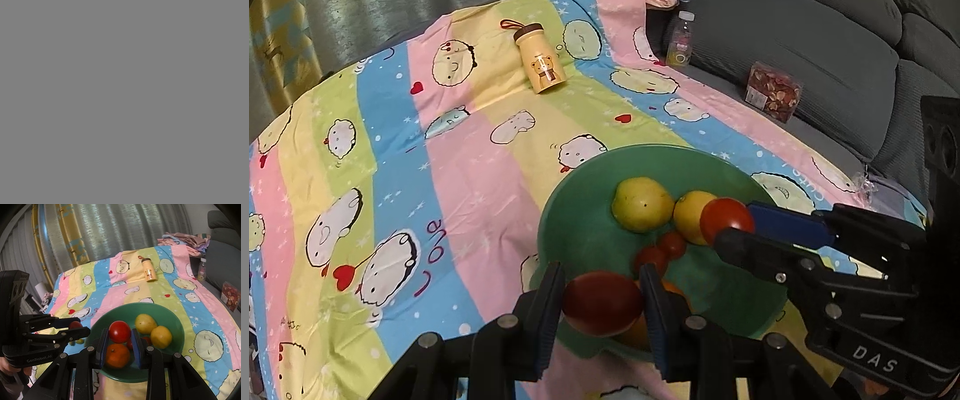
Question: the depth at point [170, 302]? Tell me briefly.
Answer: Estimated at 330 mm.

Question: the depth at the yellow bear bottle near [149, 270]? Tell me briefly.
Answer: Roughly 481 mm.

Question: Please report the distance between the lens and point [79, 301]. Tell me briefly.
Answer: Roughly 545 mm from the viewpoint.

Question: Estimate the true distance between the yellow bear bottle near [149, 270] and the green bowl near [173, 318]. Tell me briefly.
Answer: Approximately 379 mm.

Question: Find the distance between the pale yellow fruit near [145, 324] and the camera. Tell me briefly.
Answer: Around 227 mm.

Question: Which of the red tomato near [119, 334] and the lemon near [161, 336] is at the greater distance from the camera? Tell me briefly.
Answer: Probably the lemon.

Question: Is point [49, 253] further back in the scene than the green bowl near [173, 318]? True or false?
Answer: true

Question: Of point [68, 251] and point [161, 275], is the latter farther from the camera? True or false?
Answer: false

